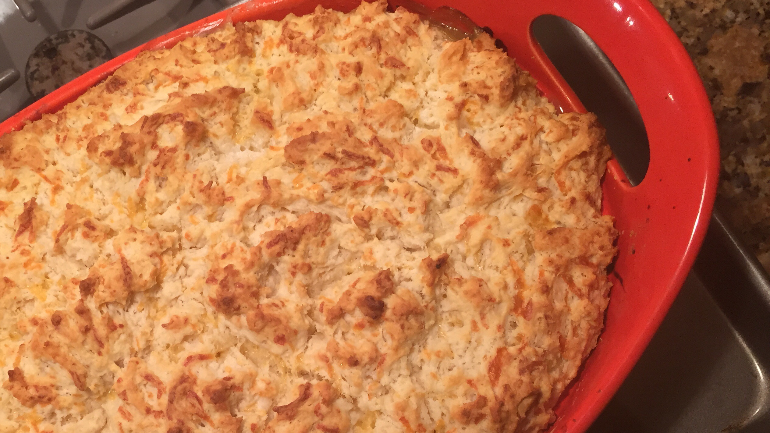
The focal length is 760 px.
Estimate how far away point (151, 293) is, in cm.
31.8
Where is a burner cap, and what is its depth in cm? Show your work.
Position in the image: (63, 60)
Edge pixels: (24, 81), (102, 39)
Apparent span = sqrt((102 - 24)**2 + (81 - 39)**2) = 89 px
Physical span ~ 4.9 cm
Distance from the camera = focal length * physical span / apparent span = 760 * 4.9 / 89 = 41.8 cm
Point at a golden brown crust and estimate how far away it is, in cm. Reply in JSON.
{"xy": [252, 312], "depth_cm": 30.5}
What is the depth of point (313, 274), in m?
0.311
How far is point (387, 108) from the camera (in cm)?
32.3
